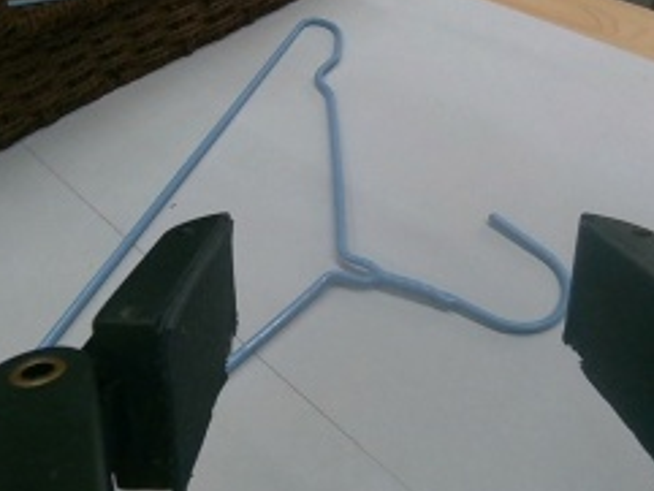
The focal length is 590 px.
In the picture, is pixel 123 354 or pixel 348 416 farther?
pixel 348 416

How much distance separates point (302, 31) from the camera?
39.4 centimetres

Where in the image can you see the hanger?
(340,174)

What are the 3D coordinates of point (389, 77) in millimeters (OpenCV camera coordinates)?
(38, -103, 355)

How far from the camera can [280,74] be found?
363 millimetres

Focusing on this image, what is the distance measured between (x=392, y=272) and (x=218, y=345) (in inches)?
6.80

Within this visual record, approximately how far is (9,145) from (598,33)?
39.1 centimetres

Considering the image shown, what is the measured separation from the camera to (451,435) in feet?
0.699

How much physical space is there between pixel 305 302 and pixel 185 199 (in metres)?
0.091

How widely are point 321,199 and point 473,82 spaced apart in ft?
0.420

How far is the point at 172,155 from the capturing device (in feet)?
1.053

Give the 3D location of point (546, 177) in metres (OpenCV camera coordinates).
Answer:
(0.111, -0.034, 0.292)

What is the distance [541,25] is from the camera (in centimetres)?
38.2

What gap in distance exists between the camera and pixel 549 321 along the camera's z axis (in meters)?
0.238

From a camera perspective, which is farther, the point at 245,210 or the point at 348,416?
the point at 245,210

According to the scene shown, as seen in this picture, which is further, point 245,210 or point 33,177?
point 33,177

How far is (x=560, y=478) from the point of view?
201mm

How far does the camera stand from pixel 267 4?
0.402 m
